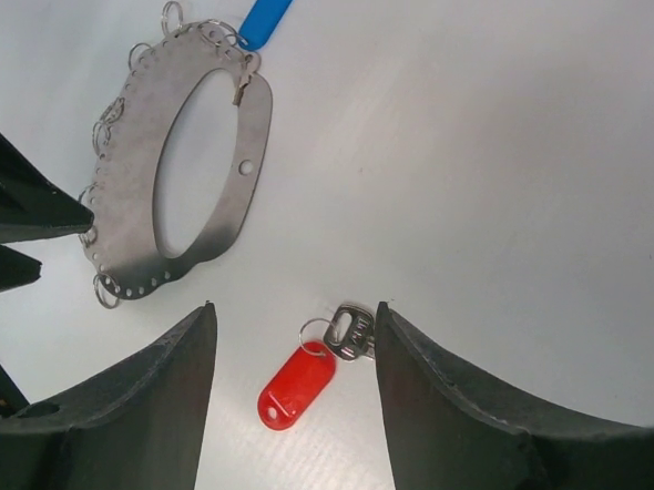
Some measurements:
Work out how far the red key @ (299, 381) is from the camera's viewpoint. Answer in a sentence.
The camera sees the red key @ (299, 381) at a depth of 0.225 m.
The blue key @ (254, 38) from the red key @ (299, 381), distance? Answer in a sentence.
The distance of the blue key @ (254, 38) from the red key @ (299, 381) is about 0.194 m.
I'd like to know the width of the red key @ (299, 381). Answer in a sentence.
For the red key @ (299, 381), the width is 0.021 m.
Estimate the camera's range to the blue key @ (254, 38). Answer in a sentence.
The z-distance from the camera to the blue key @ (254, 38) is 0.275 m.
